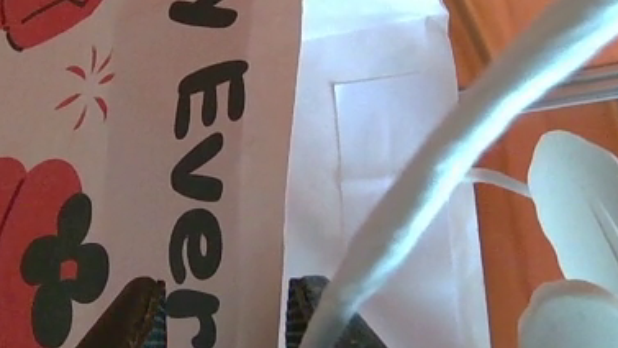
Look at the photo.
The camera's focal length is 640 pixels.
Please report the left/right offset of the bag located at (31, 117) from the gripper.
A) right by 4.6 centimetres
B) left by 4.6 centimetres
B
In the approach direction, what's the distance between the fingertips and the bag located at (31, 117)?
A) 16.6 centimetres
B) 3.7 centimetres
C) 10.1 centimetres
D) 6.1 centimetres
D
